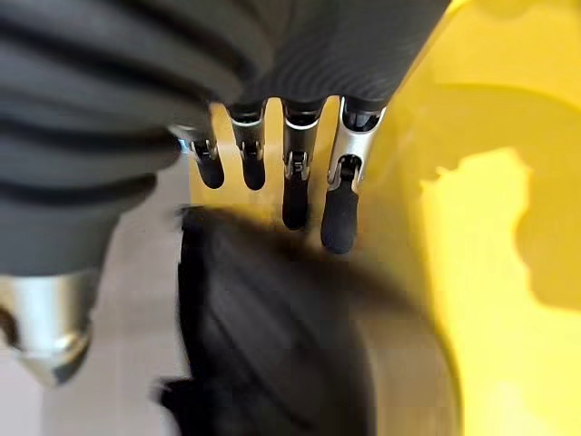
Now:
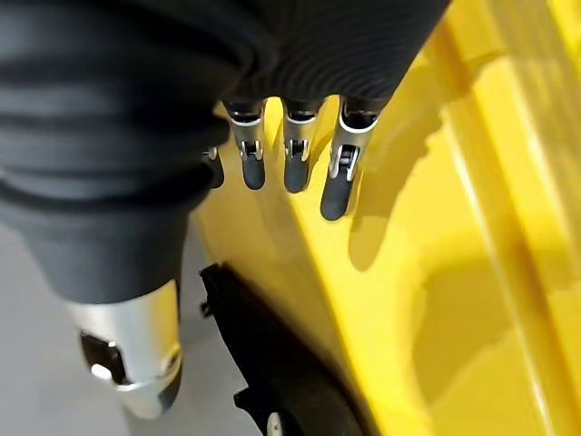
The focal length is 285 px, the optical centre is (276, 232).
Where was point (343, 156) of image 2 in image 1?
on the gripper
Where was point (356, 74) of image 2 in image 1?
on the gripper
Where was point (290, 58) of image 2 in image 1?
on the gripper
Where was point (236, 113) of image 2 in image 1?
on the gripper
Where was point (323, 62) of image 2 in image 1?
on the gripper
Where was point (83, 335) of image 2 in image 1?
on the gripper
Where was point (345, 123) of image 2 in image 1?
on the gripper
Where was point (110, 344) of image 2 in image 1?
moved
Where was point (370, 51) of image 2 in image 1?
on the gripper
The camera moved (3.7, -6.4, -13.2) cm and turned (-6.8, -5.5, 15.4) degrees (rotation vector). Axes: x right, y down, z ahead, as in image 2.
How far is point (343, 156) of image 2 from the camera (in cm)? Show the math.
In image 1: it moves with the camera, so can't triangulate
Estimated depth ~ 11.8 cm
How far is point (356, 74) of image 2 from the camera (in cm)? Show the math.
In image 1: it moves with the camera, so can't triangulate
Estimated depth ~ 6.9 cm
